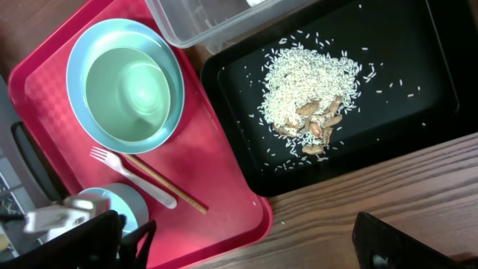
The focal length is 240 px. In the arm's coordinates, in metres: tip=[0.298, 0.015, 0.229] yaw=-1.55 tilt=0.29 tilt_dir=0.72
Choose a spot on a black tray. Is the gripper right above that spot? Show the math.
Black tray: pixel (390, 26)
Spot straight below the gripper: (271, 124)
Offset right in the picture ≈ 0.129 m
Offset up in the picture ≈ 0.117 m
Picture right, in the arm's axes = (cos(yaw), sin(yaw)) = (cos(-1.55), sin(-1.55)) = (0.021, -1.000)
Picture up, in the arm's axes = (-sin(yaw), cos(yaw)) = (1.000, 0.021)
Move = offset right * picture right + offset up * picture up = 0.129 * (0.021, -1.000) + 0.117 * (1.000, 0.021) = (0.120, -0.127) m
Goal = tip + move = (0.298, 0.015) + (0.120, -0.127) = (0.418, -0.112) m
Distance to move = sqrt(0.120^2 + (-0.127)^2) = 0.175 m
Lined up (within 0.02 m)? 0.175 >= 0.02, so no
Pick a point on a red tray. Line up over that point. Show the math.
Red tray: pixel (193, 160)
Spot straight below the gripper: (271, 124)
Offset right in the picture ≈ -0.113 m
Offset up in the picture ≈ -0.059 m
Picture right, in the arm's axes = (cos(yaw), sin(yaw)) = (cos(-1.55), sin(-1.55)) = (0.021, -1.000)
Picture up, in the arm's axes = (-sin(yaw), cos(yaw)) = (1.000, 0.021)
Move = offset right * picture right + offset up * picture up = -0.113 * (0.021, -1.000) + (-0.059) * (1.000, 0.021) = (-0.061, 0.112) m
Goal = tip + move = (0.298, 0.015) + (-0.061, 0.112) = (0.237, 0.127) m
Distance to move = sqrt((-0.061)^2 + 0.112^2) = 0.128 m
Already lined up (within 0.02 m)? 0.128 >= 0.02, so no
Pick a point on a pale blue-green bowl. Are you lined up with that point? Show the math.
Pale blue-green bowl: pixel (116, 33)
Spot straight below the gripper: (271, 124)
Offset right in the picture ≈ -0.212 m
Offset up in the picture ≈ 0.119 m
Picture right, in the arm's axes = (cos(yaw), sin(yaw)) = (cos(-1.55), sin(-1.55)) = (0.021, -1.000)
Picture up, in the arm's axes = (-sin(yaw), cos(yaw)) = (1.000, 0.021)
Move = offset right * picture right + offset up * picture up = -0.212 * (0.021, -1.000) + 0.119 * (1.000, 0.021) = (0.115, 0.214) m
Goal = tip + move = (0.298, 0.015) + (0.115, 0.214) = (0.413, 0.229) m
Distance to move = sqrt(0.115^2 + 0.214^2) = 0.243 m
Lined up (within 0.02 m)? 0.243 >= 0.02, so no
